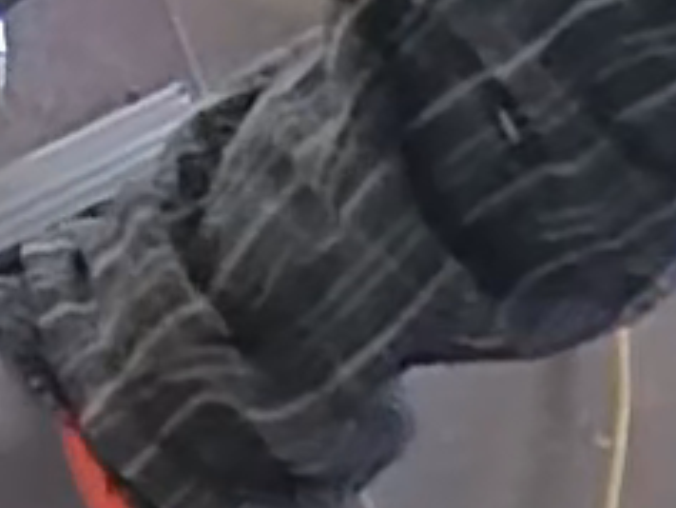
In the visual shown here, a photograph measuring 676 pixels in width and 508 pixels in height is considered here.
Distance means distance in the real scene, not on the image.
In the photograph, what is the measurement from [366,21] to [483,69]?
1.14 inches

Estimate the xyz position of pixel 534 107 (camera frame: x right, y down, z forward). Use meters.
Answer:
(0.043, -0.032, 0.410)

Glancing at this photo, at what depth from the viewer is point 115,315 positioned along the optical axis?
412 mm

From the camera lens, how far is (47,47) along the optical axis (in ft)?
2.31

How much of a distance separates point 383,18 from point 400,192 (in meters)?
0.04

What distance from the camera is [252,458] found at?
0.43m

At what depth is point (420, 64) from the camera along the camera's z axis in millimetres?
421

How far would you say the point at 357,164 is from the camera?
40.6 centimetres

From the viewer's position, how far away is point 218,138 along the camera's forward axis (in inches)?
17.76

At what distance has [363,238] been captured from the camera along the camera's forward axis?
408mm

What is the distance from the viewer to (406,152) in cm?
41.9

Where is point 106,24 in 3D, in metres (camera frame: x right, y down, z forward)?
(-0.092, -0.092, 0.725)

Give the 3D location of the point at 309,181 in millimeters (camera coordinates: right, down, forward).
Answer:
(-7, -17, 419)

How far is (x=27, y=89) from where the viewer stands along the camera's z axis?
0.70 m
